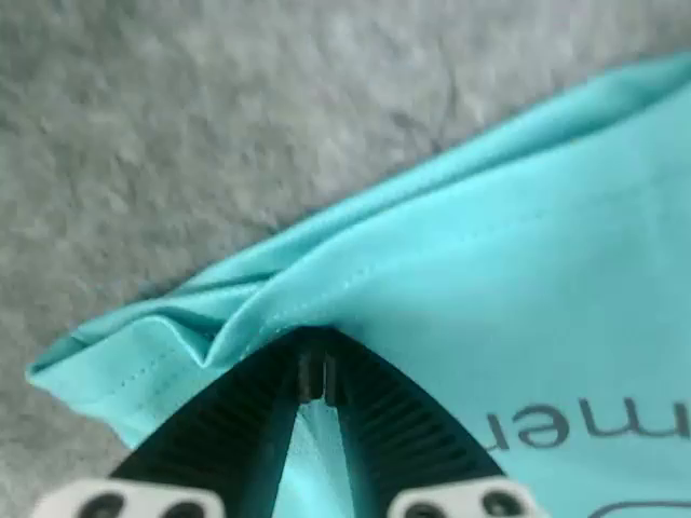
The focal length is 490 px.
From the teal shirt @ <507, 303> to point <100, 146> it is 9.9 cm.
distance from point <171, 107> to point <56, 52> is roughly 2.4 cm
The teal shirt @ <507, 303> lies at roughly 11.3 cm from the camera.
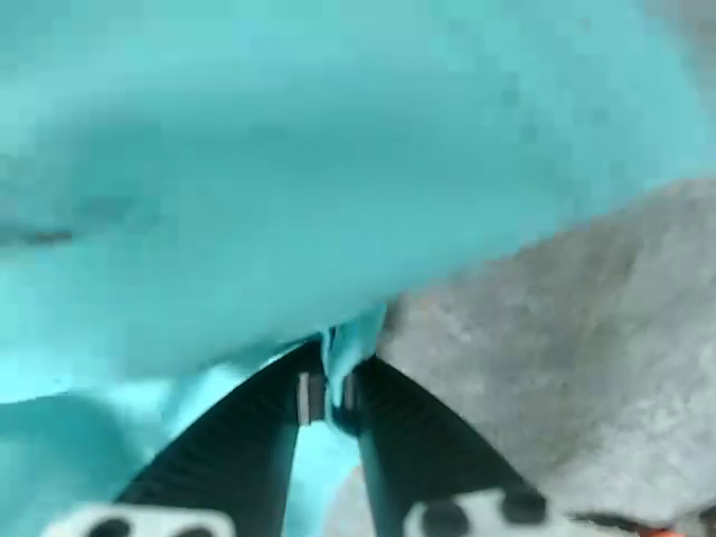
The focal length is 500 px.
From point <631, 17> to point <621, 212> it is 4.5 cm.
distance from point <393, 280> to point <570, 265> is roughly 4.7 cm
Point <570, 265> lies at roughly 13.4 cm from the camera.
